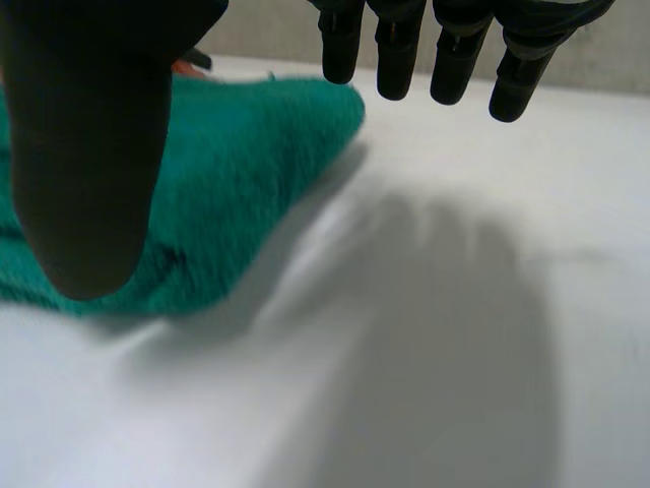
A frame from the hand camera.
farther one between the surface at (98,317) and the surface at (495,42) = surface at (495,42)
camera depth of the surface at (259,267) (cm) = 16
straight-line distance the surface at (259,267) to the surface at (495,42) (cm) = 52
